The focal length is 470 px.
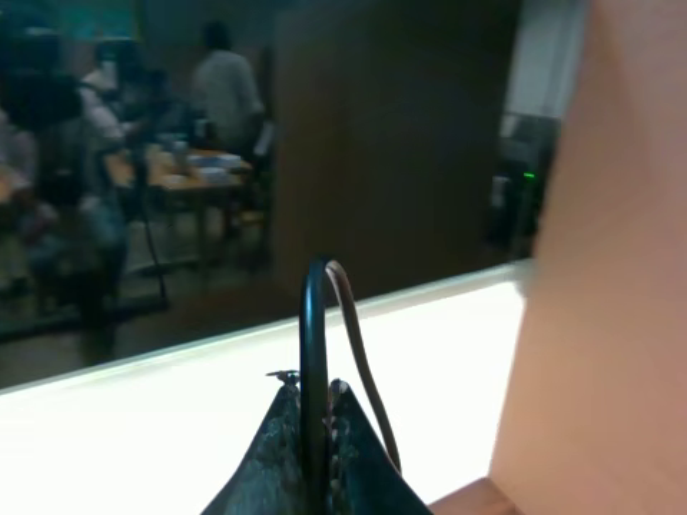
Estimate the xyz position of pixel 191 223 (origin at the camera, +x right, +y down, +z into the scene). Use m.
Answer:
(-0.154, -0.034, 0.456)

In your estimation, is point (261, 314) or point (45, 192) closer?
point (45, 192)

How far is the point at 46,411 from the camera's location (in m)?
0.409

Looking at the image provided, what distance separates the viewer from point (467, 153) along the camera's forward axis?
23.93 inches

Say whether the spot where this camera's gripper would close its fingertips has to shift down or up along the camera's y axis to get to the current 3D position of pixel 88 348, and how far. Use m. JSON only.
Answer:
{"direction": "down", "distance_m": 0.056}

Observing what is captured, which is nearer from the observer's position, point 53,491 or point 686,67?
point 53,491

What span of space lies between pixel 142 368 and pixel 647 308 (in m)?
0.550

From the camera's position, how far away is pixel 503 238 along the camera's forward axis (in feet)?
2.283

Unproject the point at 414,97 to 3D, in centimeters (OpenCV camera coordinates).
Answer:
(8.0, -18.4, 54.1)

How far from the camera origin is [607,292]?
1.904ft

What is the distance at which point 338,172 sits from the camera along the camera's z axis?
0.523 meters

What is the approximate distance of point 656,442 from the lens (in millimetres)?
567

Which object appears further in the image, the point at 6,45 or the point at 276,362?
the point at 276,362

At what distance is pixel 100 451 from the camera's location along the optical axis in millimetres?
435

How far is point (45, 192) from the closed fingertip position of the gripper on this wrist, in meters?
0.391

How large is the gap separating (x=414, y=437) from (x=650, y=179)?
44.0 centimetres

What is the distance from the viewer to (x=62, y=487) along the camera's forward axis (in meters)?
0.425

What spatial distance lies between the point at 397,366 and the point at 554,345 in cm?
22.5

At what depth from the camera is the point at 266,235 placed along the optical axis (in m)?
0.503

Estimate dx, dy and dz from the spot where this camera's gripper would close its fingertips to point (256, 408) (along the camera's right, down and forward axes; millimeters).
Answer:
(-91, 138, 431)

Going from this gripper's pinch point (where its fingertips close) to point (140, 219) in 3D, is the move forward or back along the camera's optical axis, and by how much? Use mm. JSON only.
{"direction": "forward", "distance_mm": 335}

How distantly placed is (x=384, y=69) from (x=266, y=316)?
0.305 meters

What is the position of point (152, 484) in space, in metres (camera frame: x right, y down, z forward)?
(-0.203, 0.241, 0.477)

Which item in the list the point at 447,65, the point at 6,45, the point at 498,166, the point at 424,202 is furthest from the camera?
the point at 498,166

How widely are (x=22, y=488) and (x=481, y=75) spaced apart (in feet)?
2.172

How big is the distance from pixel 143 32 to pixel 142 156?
0.106 meters

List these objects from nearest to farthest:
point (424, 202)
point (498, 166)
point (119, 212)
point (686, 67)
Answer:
1. point (119, 212)
2. point (686, 67)
3. point (424, 202)
4. point (498, 166)
